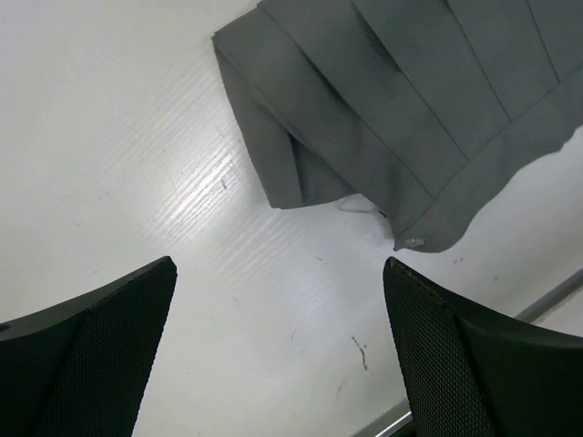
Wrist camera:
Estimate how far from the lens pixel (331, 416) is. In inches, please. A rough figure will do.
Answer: I'd say 14 inches.
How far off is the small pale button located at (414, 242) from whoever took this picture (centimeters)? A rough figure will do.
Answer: About 28 centimeters.
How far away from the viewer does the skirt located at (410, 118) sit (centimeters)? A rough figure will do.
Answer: The camera is 26 centimeters from the skirt located at (410, 118).
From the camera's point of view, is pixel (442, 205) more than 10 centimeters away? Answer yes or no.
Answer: yes
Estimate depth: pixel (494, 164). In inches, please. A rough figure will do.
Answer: The depth is 11 inches.
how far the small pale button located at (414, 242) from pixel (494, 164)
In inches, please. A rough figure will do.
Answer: 3 inches or so.
